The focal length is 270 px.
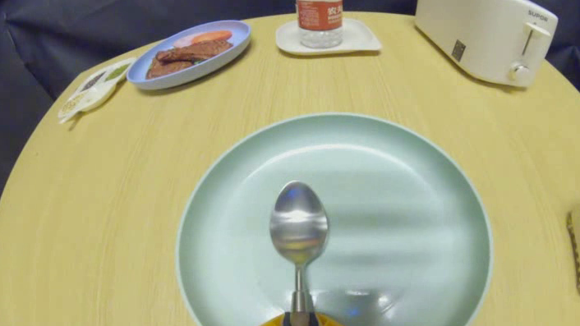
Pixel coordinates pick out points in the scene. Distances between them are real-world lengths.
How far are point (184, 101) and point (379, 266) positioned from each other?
28.2cm

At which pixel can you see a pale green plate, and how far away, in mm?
[422,172], 175 mm

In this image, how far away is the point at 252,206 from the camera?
17.9cm

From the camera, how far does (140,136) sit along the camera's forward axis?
0.261 meters

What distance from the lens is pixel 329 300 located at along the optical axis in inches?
5.23

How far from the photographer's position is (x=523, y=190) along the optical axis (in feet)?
0.540

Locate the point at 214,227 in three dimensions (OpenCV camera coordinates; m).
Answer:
(-0.051, 0.048, 0.167)

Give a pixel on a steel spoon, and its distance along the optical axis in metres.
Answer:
[299, 226], 0.157 metres

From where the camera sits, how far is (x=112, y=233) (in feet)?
0.614

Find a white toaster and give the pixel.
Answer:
(484, 25)

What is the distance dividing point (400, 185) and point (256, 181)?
10.3 cm

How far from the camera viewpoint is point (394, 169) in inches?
7.23

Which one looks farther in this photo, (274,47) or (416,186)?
(274,47)

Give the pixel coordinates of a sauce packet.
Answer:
(95, 89)

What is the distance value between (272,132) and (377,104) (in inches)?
4.68

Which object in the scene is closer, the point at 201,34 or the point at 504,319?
the point at 504,319

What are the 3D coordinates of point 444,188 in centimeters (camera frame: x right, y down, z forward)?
(10.7, 1.7, 16.2)

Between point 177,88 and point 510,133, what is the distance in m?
0.402

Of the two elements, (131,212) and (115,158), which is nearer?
(131,212)

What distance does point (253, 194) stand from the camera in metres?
0.185

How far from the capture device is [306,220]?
159 millimetres
